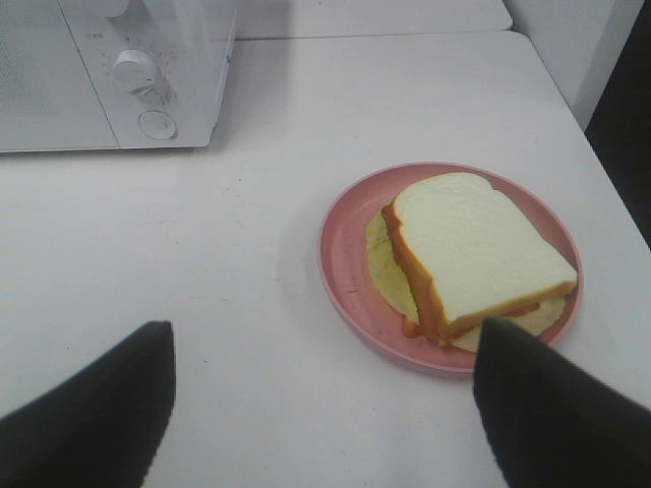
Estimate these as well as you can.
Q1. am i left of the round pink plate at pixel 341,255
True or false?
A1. True

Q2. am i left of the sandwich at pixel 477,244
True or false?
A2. True

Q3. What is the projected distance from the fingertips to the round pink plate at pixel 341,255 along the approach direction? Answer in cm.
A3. 30.1

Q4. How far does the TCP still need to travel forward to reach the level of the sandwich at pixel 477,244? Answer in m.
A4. 0.253

